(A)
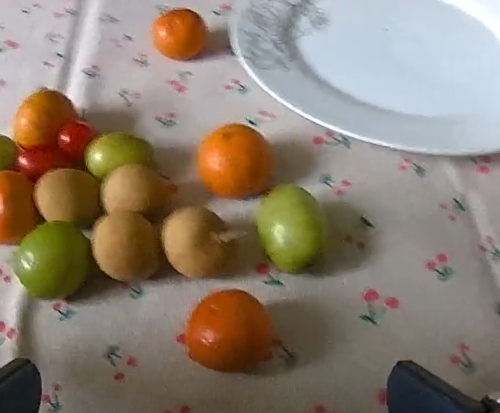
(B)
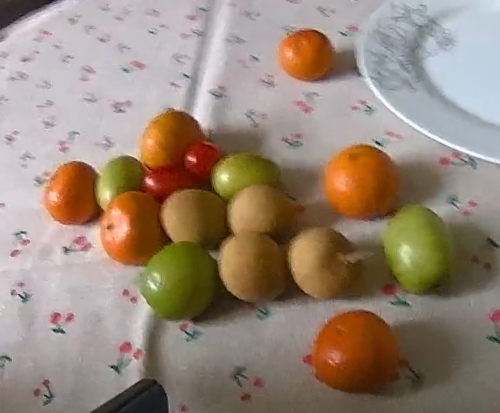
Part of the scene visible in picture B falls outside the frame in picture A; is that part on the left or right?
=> Left
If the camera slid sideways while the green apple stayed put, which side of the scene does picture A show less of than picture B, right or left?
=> Left
